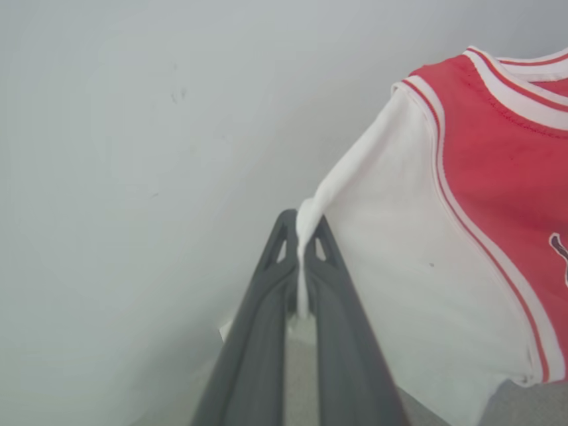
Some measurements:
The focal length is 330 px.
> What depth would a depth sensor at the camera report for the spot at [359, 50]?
40.8 cm
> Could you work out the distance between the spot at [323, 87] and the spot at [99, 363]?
53.7 cm
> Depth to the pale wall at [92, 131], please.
37.2 cm
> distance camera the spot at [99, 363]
53.3 cm
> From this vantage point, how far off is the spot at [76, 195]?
41.3 cm
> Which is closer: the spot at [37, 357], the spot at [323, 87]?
the spot at [323, 87]
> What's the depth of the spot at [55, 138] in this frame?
36.5 cm
